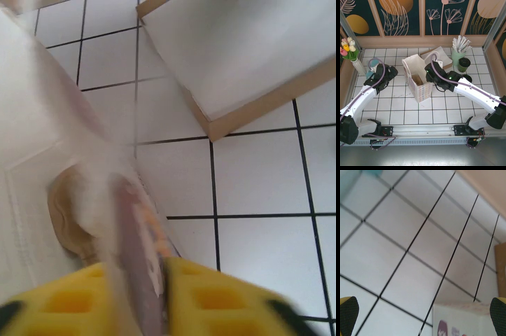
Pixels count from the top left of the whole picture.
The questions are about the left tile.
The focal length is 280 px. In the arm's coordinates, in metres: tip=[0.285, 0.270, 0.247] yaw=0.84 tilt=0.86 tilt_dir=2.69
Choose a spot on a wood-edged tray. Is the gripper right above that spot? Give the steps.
Wood-edged tray: pixel (243, 63)
Going straight down, the gripper lands at: (209, 270)
Error right in the picture ≈ 0.066 m
Error up in the picture ≈ 0.223 m
Picture right, in the arm's axes = (cos(yaw), sin(yaw)) = (cos(0.84), sin(0.84)) = (0.667, 0.745)
Picture up, in the arm's axes = (-sin(yaw), cos(yaw)) = (-0.745, 0.667)
Move = error right * picture right + error up * picture up = 0.066 * (0.667, 0.745) + 0.223 * (-0.745, 0.667) = (-0.122, 0.198) m
Goal = tip + move = (0.285, 0.270) + (-0.122, 0.198) = (0.163, 0.468) m
Length of the move = sqrt((-0.122)^2 + 0.198^2) = 0.233 m
Lined up (within 0.02 m)? 0.233 >= 0.02, so no
